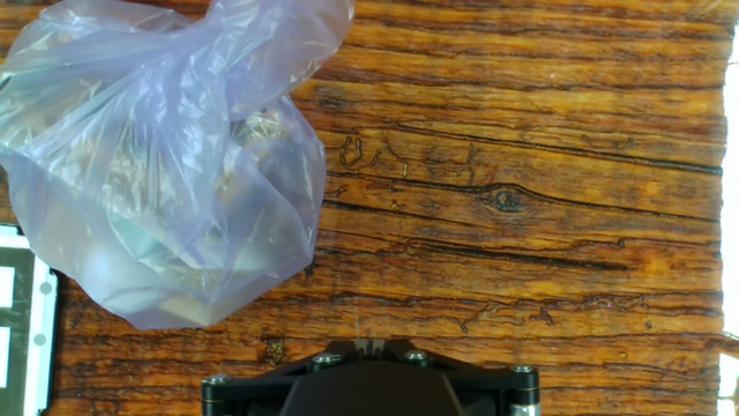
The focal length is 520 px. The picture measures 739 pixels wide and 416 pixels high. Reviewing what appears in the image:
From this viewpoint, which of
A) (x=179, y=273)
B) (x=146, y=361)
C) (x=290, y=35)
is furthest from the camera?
(x=146, y=361)

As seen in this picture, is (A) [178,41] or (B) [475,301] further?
(B) [475,301]

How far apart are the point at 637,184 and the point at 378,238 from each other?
226 mm

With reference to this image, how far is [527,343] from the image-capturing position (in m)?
0.446

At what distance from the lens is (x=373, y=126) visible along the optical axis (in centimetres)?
44.8

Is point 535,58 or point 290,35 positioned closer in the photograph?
point 290,35

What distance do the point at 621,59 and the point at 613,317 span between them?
0.722 ft

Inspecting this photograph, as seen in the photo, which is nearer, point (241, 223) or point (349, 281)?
point (241, 223)

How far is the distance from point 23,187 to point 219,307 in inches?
6.01

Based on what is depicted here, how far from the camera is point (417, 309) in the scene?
0.447 meters

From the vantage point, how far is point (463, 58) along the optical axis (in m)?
0.449

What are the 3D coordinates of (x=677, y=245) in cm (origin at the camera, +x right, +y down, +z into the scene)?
(25.8, 2.6, 44.6)

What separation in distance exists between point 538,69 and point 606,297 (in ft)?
0.665

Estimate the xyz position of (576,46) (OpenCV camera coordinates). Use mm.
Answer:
(173, -144, 448)

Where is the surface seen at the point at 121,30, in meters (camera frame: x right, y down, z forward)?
(-0.181, -0.133, 0.376)

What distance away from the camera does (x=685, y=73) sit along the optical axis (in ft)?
1.468

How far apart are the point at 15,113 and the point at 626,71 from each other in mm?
464

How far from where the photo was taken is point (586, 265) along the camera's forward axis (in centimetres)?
44.7

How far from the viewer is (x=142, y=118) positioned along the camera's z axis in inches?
12.64

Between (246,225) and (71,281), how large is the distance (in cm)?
21.9

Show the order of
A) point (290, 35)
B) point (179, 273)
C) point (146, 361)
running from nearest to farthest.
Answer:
point (179, 273), point (290, 35), point (146, 361)

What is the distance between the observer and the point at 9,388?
441 millimetres

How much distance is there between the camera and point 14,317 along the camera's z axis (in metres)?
0.441
